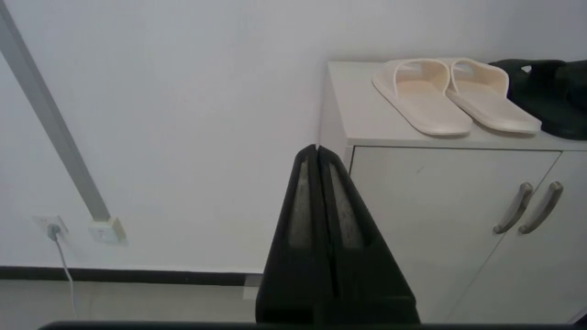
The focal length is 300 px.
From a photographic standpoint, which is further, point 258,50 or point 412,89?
point 258,50

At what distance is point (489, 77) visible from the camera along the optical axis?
0.39 metres

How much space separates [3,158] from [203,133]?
45.0 centimetres

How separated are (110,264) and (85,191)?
0.956ft

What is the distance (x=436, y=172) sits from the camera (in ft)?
1.11

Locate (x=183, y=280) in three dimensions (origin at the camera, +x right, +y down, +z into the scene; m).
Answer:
(-0.322, 0.332, 0.884)

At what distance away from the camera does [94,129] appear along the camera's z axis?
0.60 meters

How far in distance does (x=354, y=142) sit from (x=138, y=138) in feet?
1.61

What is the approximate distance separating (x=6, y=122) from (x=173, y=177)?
0.34m

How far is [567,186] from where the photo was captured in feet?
1.18

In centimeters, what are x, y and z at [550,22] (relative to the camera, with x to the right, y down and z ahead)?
(44.7, -25.3, 50.6)

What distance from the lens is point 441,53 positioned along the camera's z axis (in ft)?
1.74

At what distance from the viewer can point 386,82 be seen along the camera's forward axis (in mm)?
388

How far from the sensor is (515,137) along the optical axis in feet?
1.06

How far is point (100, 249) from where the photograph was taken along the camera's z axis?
0.82 metres

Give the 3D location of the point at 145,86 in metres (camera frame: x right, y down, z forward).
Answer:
(-0.274, -0.154, 0.553)

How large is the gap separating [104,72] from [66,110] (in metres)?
0.12

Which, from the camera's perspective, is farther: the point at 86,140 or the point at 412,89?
the point at 86,140

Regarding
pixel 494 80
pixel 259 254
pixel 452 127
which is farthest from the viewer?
pixel 259 254

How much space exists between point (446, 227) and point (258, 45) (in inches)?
16.29

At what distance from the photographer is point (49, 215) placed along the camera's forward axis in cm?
74.2

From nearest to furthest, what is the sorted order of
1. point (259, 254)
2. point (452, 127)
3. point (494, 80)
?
point (452, 127), point (494, 80), point (259, 254)

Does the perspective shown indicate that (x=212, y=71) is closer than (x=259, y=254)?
Yes
